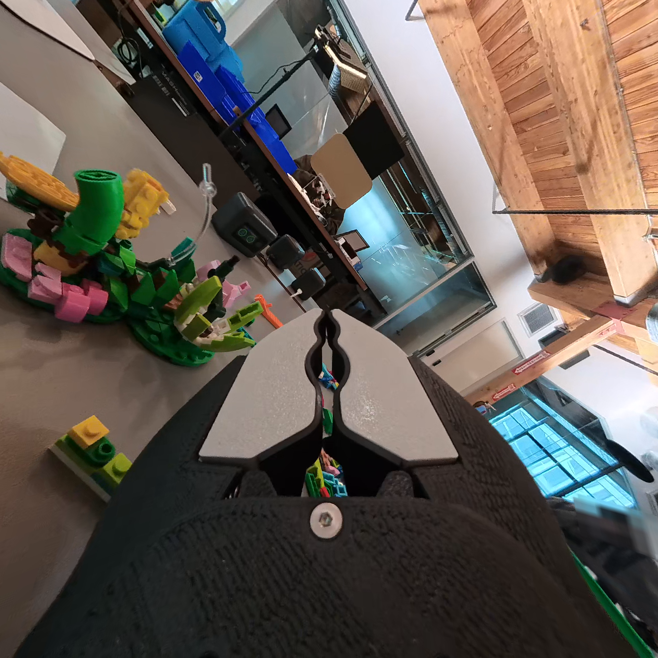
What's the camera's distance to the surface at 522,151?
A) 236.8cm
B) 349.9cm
B) 349.9cm
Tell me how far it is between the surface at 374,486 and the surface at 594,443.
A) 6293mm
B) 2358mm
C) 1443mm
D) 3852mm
A) 6293mm
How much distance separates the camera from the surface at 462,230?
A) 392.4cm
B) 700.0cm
A) 392.4cm
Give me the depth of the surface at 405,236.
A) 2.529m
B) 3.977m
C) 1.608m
B) 3.977m
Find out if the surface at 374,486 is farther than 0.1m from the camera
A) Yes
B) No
B) No
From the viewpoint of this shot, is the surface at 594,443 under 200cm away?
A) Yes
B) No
B) No
